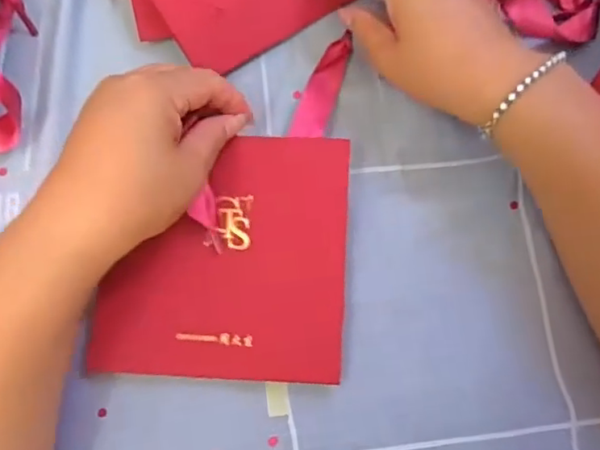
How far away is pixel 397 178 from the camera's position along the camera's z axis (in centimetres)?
35.6

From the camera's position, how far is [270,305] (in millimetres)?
321

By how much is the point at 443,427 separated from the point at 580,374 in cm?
8.5

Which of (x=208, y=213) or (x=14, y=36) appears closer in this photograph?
(x=208, y=213)

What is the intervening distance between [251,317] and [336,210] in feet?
0.257

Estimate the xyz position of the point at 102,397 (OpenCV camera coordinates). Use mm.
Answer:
(-110, 95, 314)

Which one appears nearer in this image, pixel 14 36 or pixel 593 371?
pixel 593 371

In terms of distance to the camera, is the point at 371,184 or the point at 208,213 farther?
the point at 371,184

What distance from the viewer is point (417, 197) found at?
1.166 feet

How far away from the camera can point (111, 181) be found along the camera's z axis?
10.38 inches

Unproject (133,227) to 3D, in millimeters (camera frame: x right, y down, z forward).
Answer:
(-79, 1, 270)

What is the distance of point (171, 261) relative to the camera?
322mm

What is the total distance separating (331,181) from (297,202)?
0.024 meters

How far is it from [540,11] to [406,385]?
0.254 meters

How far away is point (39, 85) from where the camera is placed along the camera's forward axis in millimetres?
366

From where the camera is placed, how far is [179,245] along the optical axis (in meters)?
0.322

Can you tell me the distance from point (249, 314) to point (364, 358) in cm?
7.3

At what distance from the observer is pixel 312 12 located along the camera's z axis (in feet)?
1.223

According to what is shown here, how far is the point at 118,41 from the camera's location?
1.246ft

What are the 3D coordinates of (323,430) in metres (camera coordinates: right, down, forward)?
(0.013, 0.115, 0.317)

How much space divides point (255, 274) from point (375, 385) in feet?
0.311
